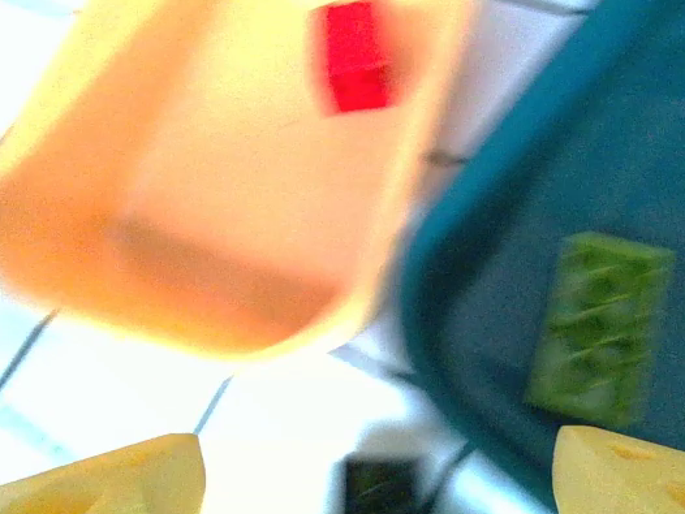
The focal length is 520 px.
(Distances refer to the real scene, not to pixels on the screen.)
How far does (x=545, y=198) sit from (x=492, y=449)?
0.115m

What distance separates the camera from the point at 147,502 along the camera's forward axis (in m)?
0.073

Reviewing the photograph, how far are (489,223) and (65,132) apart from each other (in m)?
0.184

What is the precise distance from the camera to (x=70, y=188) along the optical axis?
23.5 centimetres

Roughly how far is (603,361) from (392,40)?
18.3 centimetres

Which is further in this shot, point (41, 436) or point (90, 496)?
point (41, 436)

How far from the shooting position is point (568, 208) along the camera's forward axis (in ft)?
0.702

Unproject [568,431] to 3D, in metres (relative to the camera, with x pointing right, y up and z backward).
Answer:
(0.038, -0.029, -0.084)

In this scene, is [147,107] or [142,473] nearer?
[142,473]

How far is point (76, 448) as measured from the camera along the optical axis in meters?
0.228

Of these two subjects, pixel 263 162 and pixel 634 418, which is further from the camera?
pixel 263 162

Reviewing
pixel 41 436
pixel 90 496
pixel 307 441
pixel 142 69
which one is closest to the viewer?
pixel 90 496

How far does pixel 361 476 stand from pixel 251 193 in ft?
0.455

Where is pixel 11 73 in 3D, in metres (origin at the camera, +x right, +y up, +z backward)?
(-0.199, 0.110, -0.318)

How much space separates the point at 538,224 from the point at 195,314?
155 millimetres

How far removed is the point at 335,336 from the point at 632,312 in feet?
0.378

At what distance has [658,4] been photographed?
0.698 feet

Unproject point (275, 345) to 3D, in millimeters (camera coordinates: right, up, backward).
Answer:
(-20, -27, -156)

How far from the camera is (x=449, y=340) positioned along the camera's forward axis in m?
0.203

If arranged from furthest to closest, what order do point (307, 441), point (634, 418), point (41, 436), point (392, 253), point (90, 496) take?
point (41, 436), point (307, 441), point (634, 418), point (392, 253), point (90, 496)

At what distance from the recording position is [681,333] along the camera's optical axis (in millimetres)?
189

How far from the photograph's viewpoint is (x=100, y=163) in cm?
24.7

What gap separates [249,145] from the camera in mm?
260
